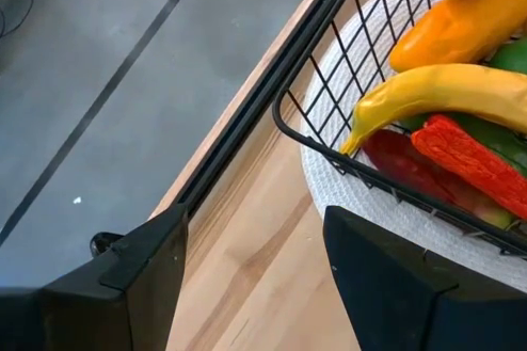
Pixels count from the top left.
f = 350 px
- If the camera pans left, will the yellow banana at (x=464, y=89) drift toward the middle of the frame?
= no
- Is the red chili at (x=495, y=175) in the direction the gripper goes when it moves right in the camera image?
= yes
